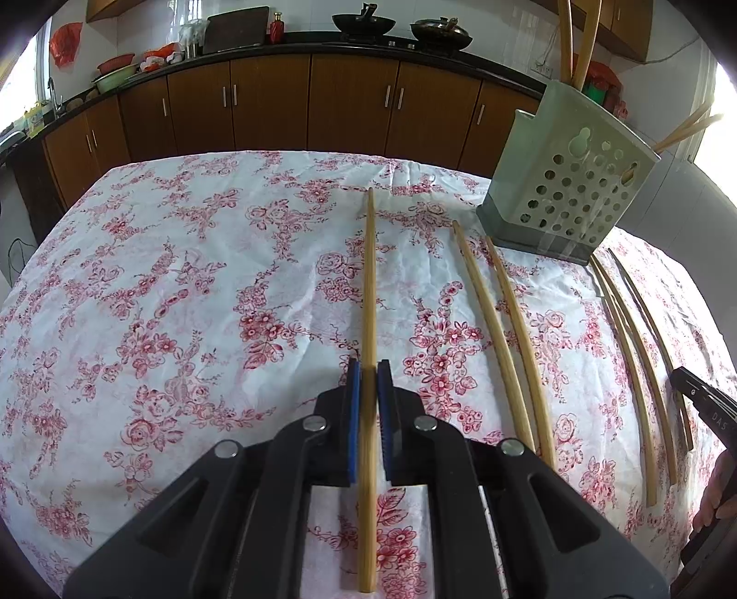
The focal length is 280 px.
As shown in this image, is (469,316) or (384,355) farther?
(469,316)

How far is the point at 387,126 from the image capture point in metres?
1.121

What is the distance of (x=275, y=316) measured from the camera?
0.144 m

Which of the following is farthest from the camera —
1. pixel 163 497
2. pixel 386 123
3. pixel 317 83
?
pixel 386 123

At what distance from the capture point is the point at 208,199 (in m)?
0.206

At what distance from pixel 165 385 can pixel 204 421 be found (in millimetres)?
29

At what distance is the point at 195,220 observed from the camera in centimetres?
18.7

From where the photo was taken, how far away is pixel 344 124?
1.113m

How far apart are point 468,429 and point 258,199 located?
0.220m

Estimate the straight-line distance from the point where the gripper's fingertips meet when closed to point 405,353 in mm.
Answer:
23

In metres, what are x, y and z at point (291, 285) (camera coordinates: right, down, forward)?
(-0.043, -0.009, 0.159)

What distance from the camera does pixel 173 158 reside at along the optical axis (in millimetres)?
261

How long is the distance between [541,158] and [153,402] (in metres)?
0.271

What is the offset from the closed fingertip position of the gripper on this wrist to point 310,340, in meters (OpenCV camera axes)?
(-0.028, -0.015, 0.007)

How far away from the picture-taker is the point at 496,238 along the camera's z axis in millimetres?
213

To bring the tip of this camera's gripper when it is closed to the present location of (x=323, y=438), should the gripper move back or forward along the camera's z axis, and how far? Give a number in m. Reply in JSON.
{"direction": "back", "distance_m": 0.061}

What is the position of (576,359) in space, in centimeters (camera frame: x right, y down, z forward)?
(14.1, 4.0, 14.9)

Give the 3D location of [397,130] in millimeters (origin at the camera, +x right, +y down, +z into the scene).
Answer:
(141, -786, 1133)

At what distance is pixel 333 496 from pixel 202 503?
6.7 cm

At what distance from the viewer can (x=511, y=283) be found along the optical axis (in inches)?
7.30

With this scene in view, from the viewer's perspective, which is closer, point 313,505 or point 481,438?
point 313,505

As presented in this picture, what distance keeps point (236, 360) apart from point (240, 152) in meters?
0.260

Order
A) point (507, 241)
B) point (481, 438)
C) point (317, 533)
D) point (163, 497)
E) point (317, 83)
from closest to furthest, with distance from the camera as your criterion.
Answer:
point (163, 497), point (317, 533), point (481, 438), point (507, 241), point (317, 83)

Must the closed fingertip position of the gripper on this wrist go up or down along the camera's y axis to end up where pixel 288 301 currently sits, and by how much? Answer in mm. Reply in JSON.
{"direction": "up", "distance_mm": 35}

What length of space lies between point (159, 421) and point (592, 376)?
0.254 m

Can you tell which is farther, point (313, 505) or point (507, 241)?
point (507, 241)

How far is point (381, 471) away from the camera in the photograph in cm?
10.3
